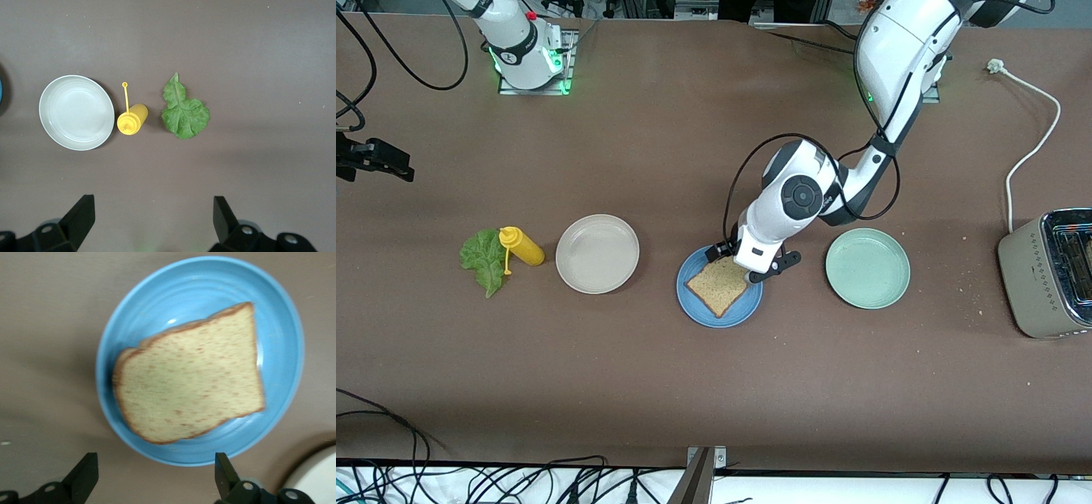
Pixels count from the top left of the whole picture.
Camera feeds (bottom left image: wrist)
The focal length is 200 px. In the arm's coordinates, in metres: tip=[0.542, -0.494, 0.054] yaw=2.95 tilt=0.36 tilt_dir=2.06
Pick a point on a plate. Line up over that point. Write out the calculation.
Plate: at (123, 325)
Going straight down, the gripper lands at: (150, 432)
Offset right in the picture: about -0.015 m
Offset up in the picture: about 0.099 m
Picture right, in the arm's axes = (cos(yaw), sin(yaw)) = (cos(2.95), sin(2.95)) = (-0.982, 0.190)
Picture up, in the arm's axes = (-sin(yaw), cos(yaw)) = (-0.190, -0.982)
Move = offset right * picture right + offset up * picture up = -0.015 * (-0.982, 0.190) + 0.099 * (-0.190, -0.982) = (-0.004, -0.100) m
Target = tip + move = (0.542, -0.494) + (-0.004, -0.100) = (0.538, -0.594) m
Length of the move = sqrt((-0.004)^2 + (-0.100)^2) = 0.100 m
Lined up before moving (within 0.02 m)? 0.100 >= 0.02, so no
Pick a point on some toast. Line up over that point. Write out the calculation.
Toast: at (194, 375)
Going straight down, the gripper lands at: (150, 432)
Offset right in the picture: about 0.042 m
Offset up in the picture: about 0.055 m
Picture right, in the arm's axes = (cos(yaw), sin(yaw)) = (cos(2.95), sin(2.95)) = (-0.982, 0.190)
Picture up, in the arm's axes = (-sin(yaw), cos(yaw)) = (-0.190, -0.982)
Move = offset right * picture right + offset up * picture up = 0.042 * (-0.982, 0.190) + 0.055 * (-0.190, -0.982) = (-0.052, -0.046) m
Target = tip + move = (0.542, -0.494) + (-0.052, -0.046) = (0.490, -0.540) m
Length of the move = sqrt((-0.052)^2 + (-0.046)^2) = 0.069 m
Lined up before moving (within 0.02 m)? 0.069 >= 0.02, so no
